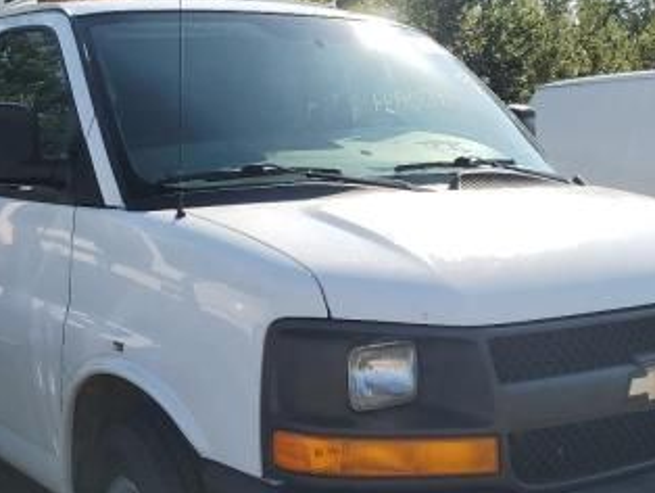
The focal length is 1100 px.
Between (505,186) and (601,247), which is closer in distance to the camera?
(601,247)

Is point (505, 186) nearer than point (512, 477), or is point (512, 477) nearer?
point (512, 477)

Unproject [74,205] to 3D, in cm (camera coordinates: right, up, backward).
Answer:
(-78, 13, -332)

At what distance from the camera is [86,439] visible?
329 cm

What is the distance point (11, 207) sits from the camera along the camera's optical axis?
3668 mm

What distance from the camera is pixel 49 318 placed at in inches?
134

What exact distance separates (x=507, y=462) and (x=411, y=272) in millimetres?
483

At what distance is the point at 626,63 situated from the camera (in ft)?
85.6

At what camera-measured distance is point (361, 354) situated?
2.52 m

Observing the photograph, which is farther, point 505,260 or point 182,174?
point 182,174

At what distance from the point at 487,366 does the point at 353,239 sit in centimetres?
46

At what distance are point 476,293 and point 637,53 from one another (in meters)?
25.3

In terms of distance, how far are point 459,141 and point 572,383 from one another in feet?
4.56

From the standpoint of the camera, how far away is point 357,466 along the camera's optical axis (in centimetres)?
250

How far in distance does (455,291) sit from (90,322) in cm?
118

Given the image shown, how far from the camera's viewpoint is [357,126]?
367 centimetres

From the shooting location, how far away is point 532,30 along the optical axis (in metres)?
24.4

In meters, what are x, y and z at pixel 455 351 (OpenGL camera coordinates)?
(0.29, -0.24, -2.53)

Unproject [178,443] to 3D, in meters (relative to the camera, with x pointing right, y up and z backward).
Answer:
(-0.39, -0.52, -2.86)

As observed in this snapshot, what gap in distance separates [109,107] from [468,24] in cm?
2351

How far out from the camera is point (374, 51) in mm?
4066
